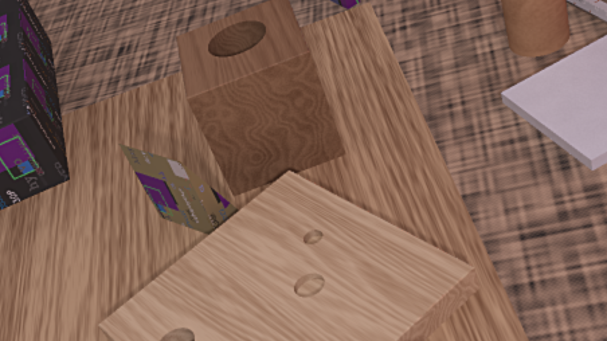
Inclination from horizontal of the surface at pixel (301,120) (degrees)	90
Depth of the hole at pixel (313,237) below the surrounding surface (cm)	0.4
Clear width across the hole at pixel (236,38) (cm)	3.0
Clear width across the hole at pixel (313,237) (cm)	0.9
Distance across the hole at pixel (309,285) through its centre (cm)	1.3
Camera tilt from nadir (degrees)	53
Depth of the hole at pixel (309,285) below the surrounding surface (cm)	0.4
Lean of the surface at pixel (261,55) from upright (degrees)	90
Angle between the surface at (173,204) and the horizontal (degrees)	90
